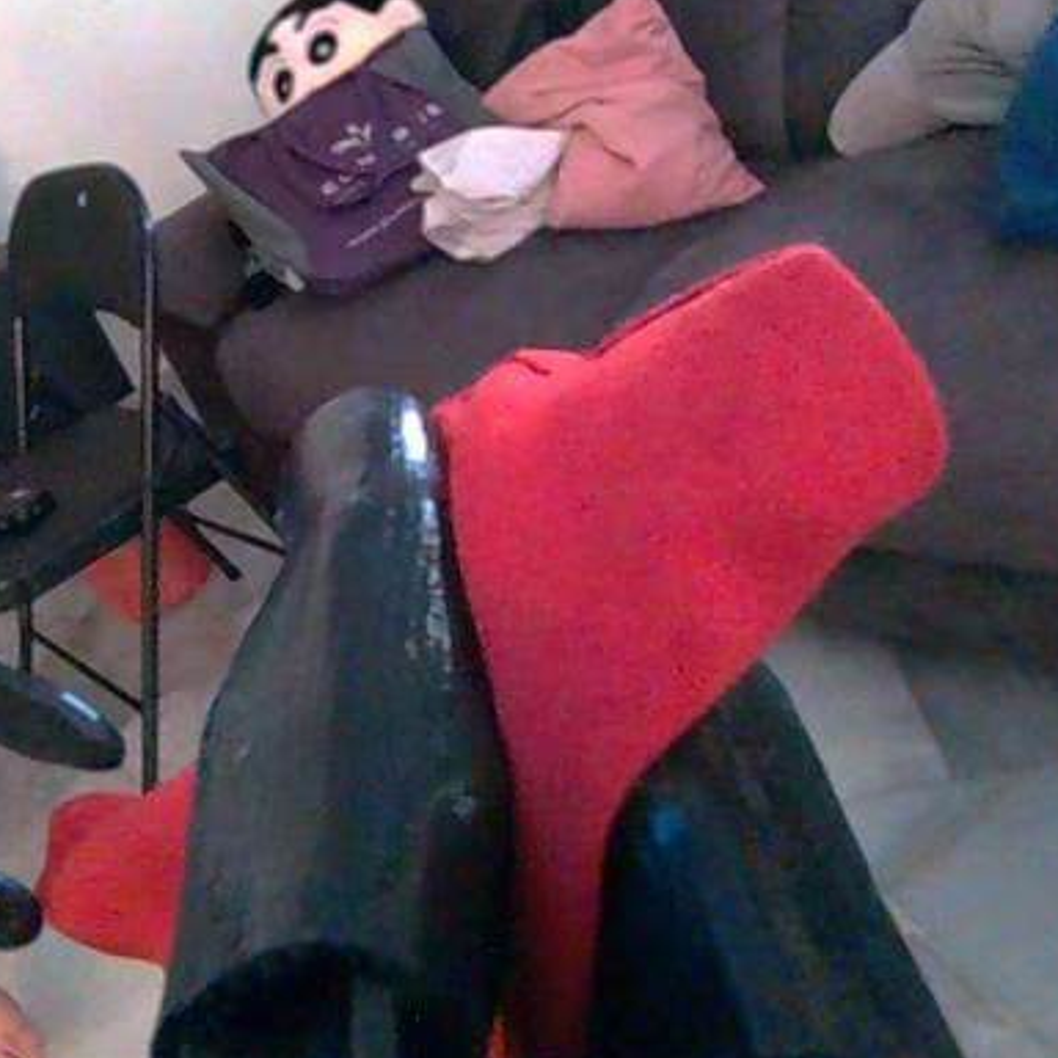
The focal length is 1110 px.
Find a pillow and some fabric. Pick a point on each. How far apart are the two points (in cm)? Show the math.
Pillow: pixel (648, 155), depth: about 96.5 cm
Fabric: pixel (483, 180), depth: about 102.2 cm
Difference across the image: about 14.0 cm
Depth difference = 102.2 - 96.5 = 5.7 cm
Distance = sqrt(difference across the image^2 + depth difference^2) = sqrt(14.0^2 + 5.7^2) = 15.1 cm
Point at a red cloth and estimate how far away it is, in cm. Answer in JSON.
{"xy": [662, 491], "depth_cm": 6.3}
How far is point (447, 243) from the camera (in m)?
1.073
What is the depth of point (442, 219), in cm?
106.6
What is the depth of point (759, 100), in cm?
99.5
